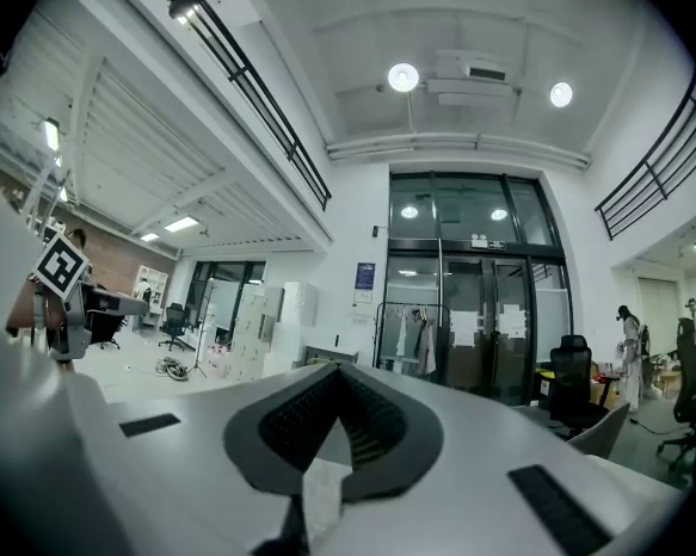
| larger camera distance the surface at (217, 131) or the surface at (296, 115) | the surface at (296, 115) |
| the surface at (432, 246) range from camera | 2.89m |
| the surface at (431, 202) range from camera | 3.23m |
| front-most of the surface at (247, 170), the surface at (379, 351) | the surface at (247, 170) |
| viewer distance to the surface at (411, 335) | 2.54m |
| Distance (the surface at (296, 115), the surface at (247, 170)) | 1.98m |
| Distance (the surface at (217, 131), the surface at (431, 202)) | 3.50m |
